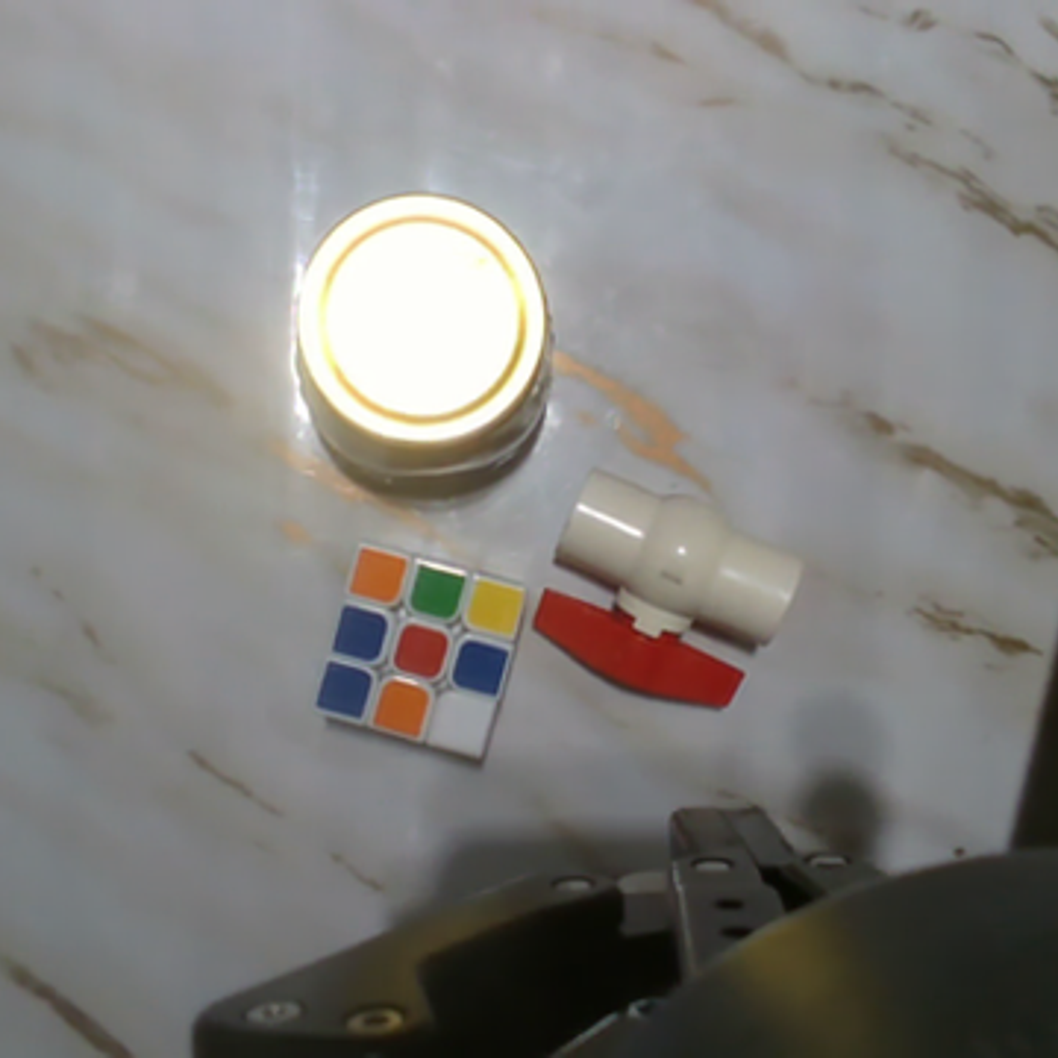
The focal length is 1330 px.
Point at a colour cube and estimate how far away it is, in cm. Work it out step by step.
Location: (427, 630)
Opposite edges: (398, 735), (446, 565)
Size in pixels = √((446 - 398)² + (735 - 565)²) = 177 px
Real size ≈ 5.4 cm
Distance from the camera = focal length × real size / size in pixels = 1330 × 5.4 / 177 = 40.6 cm
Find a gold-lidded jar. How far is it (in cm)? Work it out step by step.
Location: (427, 333)
Opposite edges: (424, 195), (424, 477)
Size in pixels = 477 - 195 = 282 px
Real size ≈ 8.5 cm
Distance from the camera = focal length × real size / size in pixels = 1330 × 8.5 / 282 = 40.1 cm
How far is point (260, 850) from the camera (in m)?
0.455
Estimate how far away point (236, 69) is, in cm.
46.1
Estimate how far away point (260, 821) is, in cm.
45.5
